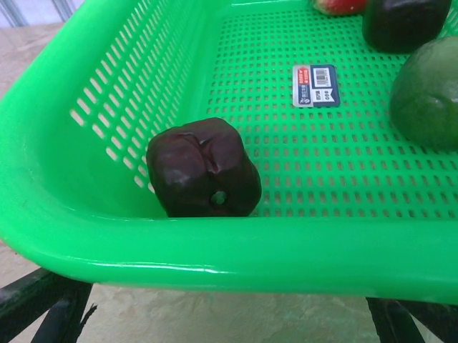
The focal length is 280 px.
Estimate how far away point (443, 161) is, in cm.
16.5
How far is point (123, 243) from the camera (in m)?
0.070
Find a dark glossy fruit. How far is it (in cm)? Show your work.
Location: (204, 175)
Endpoints: (151, 182), (251, 162)
Apparent size = sqrt((251 - 151)^2 + (182 - 162)^2) = 102 px
Actual size ≈ 4.7 cm
Depth = focal length * actual size / apparent size = 280 * 4.7 / 102 = 12.9 cm
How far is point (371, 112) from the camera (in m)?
0.197
